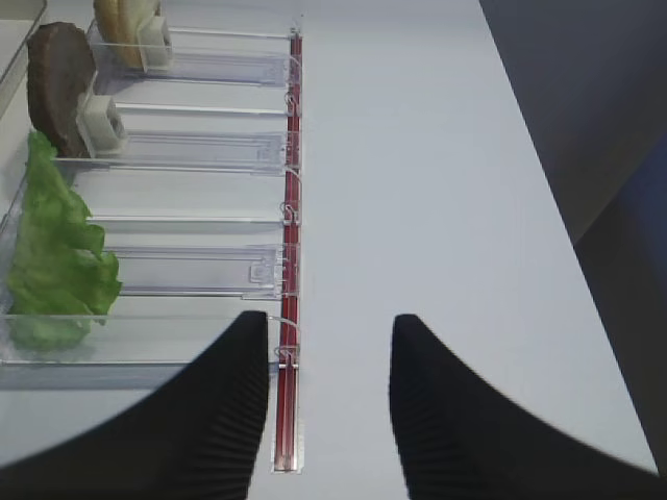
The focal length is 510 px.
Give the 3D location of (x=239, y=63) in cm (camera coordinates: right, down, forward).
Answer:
(-8.9, -15.7, 46.7)

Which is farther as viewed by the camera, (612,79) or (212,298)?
(612,79)

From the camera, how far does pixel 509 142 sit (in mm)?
432

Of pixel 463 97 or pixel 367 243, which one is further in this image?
pixel 463 97

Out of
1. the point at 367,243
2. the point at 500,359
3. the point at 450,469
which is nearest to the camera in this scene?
the point at 450,469

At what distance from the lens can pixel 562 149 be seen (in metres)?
0.832

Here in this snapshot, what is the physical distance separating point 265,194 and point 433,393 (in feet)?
1.000

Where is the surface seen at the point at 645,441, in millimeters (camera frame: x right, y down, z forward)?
(175, 117, 290)

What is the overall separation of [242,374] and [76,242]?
7.50 inches

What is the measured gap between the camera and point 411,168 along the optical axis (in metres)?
0.403

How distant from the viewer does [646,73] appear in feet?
2.349

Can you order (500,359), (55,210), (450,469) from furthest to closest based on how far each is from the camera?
(500,359), (55,210), (450,469)

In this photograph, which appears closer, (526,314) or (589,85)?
(526,314)

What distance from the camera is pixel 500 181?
0.403m

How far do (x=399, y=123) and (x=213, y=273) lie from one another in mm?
208

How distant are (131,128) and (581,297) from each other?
0.354 metres

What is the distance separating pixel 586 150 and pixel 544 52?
214 millimetres

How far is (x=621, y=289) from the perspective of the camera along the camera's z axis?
0.835m

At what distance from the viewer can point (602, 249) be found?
0.895 metres

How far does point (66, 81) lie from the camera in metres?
0.323

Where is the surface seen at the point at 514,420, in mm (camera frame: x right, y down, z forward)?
(26, 27, 74)

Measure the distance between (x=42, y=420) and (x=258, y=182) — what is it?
20.1 centimetres

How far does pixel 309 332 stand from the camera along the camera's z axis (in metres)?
0.311
